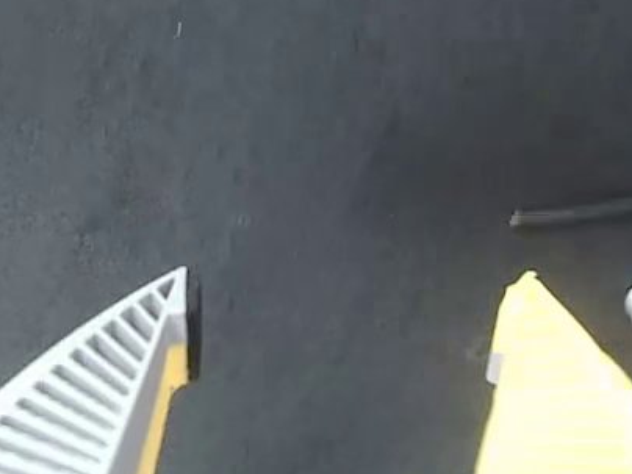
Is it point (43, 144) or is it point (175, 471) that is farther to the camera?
point (175, 471)

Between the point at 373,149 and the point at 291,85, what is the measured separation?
0.028m

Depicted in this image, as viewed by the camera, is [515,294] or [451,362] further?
[451,362]

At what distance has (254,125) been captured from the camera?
193 millimetres

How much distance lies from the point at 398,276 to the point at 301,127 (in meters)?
0.049

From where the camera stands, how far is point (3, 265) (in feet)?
0.653

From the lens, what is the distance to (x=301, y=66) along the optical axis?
19.1 centimetres

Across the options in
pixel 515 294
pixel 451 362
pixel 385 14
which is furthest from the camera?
pixel 451 362

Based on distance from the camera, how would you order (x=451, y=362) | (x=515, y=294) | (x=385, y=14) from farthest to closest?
(x=451, y=362) > (x=385, y=14) > (x=515, y=294)

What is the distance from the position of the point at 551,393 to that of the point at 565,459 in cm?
1.3

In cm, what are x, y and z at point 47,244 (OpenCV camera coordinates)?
(-7.7, 0.3, 19.8)

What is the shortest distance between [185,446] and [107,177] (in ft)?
0.270

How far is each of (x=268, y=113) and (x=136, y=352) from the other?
0.331 ft

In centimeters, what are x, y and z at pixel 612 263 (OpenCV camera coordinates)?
(7.9, 0.7, 20.5)

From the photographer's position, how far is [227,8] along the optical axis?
187 millimetres

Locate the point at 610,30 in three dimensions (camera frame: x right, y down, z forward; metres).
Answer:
(0.076, -0.054, 0.192)

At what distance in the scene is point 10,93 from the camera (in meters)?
0.189

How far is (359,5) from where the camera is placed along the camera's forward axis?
188mm

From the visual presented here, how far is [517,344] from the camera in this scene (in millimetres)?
110

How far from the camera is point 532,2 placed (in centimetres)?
19.0

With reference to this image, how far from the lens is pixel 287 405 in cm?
21.0

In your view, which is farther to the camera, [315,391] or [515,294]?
[315,391]

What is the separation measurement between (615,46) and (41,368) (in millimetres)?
165
